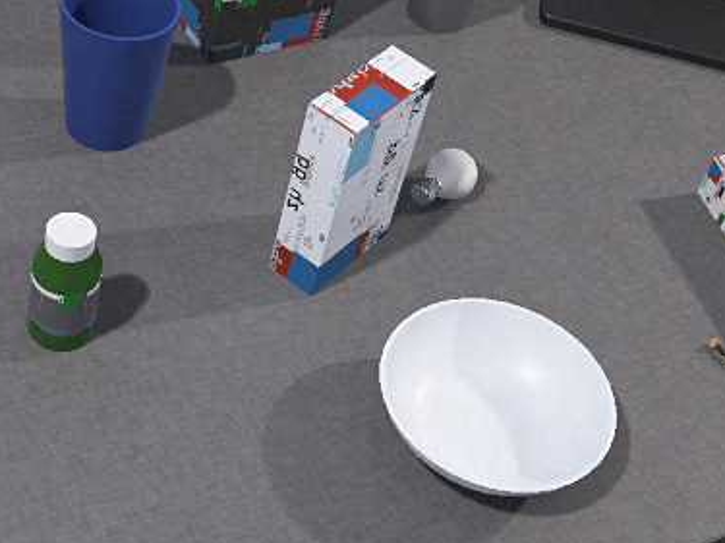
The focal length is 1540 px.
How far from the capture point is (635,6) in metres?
1.371

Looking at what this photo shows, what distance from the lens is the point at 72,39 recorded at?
1.046 meters

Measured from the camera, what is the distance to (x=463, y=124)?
4.026 ft

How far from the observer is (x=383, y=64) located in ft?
3.308

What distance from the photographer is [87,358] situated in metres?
0.988

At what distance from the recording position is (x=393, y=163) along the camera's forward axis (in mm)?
1046

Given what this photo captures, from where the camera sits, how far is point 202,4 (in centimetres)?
119.5

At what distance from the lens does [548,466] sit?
3.263 ft
